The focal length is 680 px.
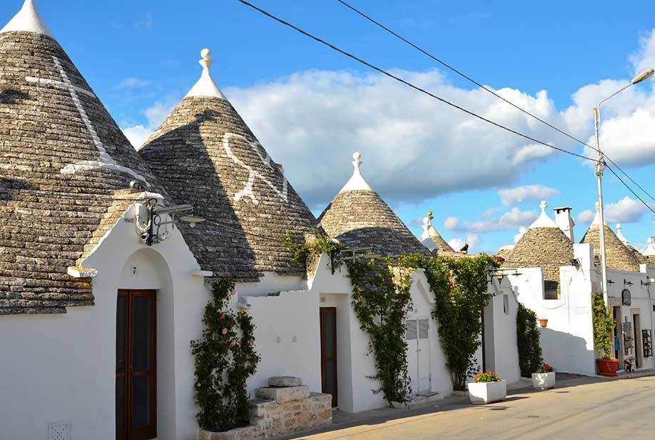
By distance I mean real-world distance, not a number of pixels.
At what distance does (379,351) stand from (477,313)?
4.05 meters

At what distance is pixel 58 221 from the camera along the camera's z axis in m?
10.6

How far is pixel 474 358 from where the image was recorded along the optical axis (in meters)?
18.5

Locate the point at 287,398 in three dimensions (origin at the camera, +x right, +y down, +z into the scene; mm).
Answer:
(-724, 3271, 12342)

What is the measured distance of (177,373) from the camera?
37.3 feet

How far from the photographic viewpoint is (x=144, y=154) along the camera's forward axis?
50.3ft

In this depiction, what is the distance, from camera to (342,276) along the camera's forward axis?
15.3 metres

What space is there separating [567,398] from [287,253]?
8196mm

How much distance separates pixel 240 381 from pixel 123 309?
2.50m

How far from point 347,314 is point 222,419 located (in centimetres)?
450

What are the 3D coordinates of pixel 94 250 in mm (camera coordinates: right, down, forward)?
(-3541, 462, 10284)

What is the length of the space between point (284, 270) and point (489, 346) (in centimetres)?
876

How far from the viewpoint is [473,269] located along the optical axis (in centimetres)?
1882

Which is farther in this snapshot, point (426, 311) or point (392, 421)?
point (426, 311)

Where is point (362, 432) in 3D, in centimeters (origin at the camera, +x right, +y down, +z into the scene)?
(63, 386, 1225)

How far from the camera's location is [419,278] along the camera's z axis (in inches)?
676

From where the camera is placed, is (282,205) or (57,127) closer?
(57,127)

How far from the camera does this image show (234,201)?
1465 centimetres

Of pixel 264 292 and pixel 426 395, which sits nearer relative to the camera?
pixel 264 292

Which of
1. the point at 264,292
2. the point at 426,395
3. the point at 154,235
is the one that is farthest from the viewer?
the point at 426,395

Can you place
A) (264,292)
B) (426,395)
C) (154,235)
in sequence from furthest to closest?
(426,395)
(264,292)
(154,235)

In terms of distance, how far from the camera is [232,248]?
44.1ft

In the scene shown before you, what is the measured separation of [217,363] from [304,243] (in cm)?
384
